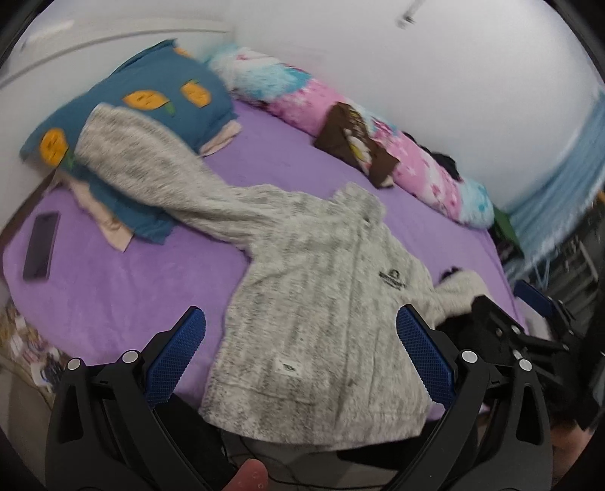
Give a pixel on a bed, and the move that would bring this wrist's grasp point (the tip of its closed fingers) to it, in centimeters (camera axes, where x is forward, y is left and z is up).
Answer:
(125, 279), offset (17.0, 29.1, -2.1)

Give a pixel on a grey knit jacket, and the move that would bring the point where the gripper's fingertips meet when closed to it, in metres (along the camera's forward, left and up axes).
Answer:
(321,302), offset (0.322, -0.043, -0.077)

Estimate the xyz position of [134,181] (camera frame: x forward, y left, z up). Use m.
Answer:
(0.295, 0.270, 0.105)

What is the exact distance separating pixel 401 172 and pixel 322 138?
436 millimetres

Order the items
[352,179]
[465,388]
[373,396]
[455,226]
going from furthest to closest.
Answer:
[455,226]
[352,179]
[373,396]
[465,388]

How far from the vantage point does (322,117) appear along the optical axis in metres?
0.865

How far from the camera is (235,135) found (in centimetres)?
71.9

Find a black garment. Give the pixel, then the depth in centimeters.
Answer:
(461, 324), 47.7 centimeters

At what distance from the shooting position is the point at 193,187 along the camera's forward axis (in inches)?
15.00

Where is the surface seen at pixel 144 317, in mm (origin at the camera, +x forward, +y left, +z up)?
(291, 246, -112)

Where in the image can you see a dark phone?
[41,246]

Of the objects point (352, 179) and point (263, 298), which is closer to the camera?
point (263, 298)

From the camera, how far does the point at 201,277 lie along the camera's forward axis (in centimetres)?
37.7

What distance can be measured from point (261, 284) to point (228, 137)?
1.664ft

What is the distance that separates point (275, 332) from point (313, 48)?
51.43 inches

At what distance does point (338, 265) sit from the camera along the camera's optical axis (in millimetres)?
528

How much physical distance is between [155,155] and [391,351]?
0.617 metres

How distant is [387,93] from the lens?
3.430 feet

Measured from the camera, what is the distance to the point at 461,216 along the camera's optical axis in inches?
45.31

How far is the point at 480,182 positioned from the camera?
134.5 cm

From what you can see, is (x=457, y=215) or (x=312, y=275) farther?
(x=457, y=215)
